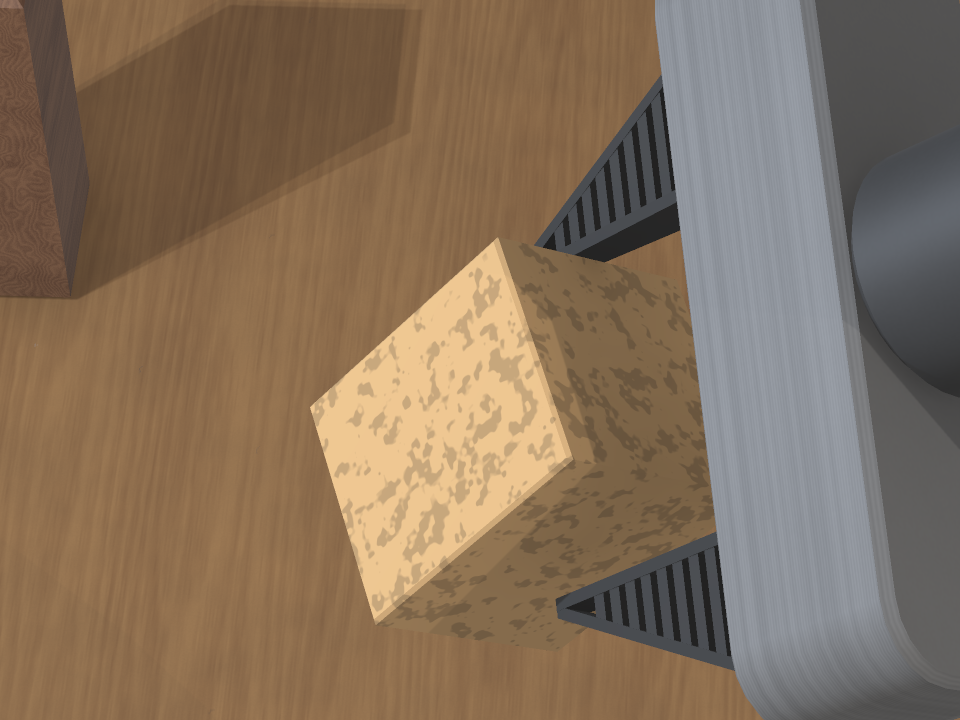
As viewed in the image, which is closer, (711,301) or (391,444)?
(711,301)

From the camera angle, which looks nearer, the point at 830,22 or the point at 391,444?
the point at 830,22

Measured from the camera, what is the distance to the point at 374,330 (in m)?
1.992

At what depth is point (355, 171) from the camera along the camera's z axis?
6.768ft

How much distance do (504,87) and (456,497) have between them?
4.429 feet

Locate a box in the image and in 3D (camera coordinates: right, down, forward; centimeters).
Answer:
(519, 444), at (0.8, 1.6, 74.9)

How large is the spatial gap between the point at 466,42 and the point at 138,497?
0.347 m

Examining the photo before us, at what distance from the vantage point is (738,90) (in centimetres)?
72.4

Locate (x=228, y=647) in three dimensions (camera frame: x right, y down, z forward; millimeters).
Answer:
(-119, 137, 1868)

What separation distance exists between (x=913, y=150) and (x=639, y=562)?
122 mm

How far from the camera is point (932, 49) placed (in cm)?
73.6

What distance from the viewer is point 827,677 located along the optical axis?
68.9 centimetres

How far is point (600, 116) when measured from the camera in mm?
2084

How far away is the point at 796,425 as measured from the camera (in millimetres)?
700

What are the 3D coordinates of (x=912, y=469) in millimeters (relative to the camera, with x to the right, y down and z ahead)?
(76, 19, 693)

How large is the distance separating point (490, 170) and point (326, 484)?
0.223 metres

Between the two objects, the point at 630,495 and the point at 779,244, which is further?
the point at 630,495

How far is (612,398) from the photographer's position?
2.488ft
